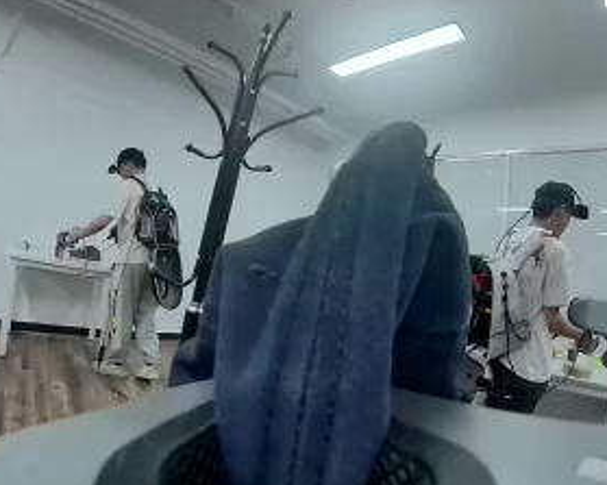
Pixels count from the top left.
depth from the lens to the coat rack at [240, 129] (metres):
0.78
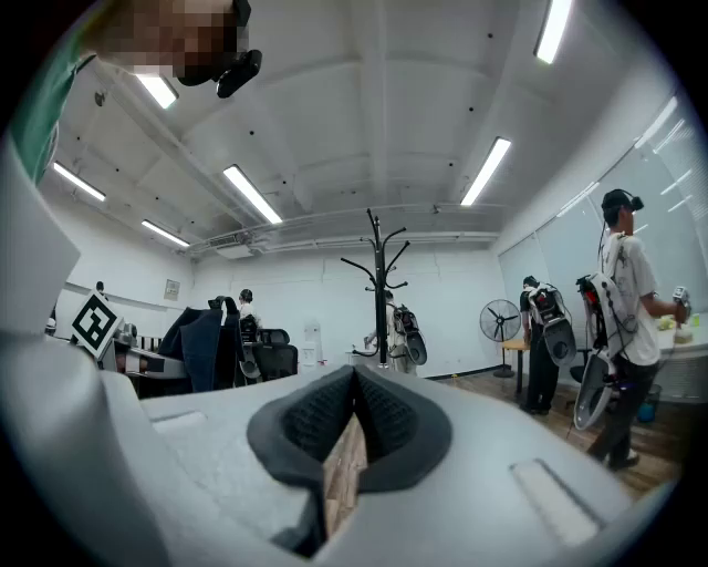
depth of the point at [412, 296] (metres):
3.33
